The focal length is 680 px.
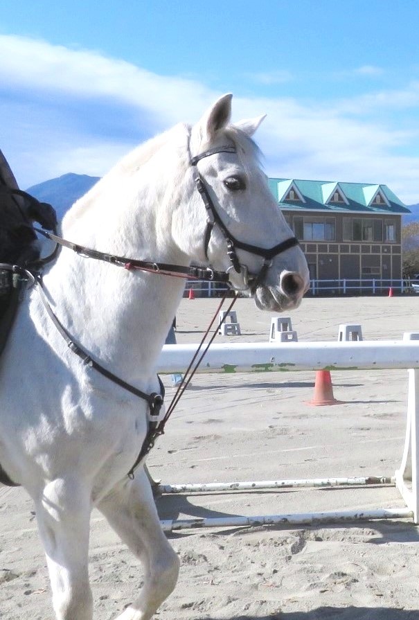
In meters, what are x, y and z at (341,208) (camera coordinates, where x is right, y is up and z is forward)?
(10.97, 8.38, 56.38)

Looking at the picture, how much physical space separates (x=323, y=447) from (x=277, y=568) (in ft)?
8.83

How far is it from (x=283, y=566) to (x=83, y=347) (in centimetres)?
218

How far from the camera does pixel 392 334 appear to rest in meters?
15.9

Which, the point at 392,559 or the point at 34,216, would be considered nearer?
the point at 34,216

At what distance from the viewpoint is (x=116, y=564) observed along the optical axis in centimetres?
434

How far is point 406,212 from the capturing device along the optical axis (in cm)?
5828

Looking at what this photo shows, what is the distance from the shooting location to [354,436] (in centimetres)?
715

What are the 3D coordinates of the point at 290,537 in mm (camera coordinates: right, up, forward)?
(557, -1562, 4676)

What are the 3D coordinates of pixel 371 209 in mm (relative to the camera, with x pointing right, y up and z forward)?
(13646, 8456, 57250)

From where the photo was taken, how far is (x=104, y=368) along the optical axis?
2.91 meters

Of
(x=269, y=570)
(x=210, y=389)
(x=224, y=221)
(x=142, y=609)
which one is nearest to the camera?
(x=224, y=221)

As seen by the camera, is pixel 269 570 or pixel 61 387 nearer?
pixel 61 387

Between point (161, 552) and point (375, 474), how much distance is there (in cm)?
319

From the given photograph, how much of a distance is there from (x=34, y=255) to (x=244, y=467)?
3.57 meters

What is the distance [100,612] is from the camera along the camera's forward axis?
3.71 m

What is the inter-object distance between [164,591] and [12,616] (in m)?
0.96

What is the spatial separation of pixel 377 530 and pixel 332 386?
17.4 feet

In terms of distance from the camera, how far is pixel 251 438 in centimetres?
714

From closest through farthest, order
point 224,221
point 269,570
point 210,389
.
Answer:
1. point 224,221
2. point 269,570
3. point 210,389

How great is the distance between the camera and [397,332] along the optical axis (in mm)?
16625

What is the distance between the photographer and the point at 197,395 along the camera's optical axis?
961 cm

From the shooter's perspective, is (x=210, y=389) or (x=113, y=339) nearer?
(x=113, y=339)
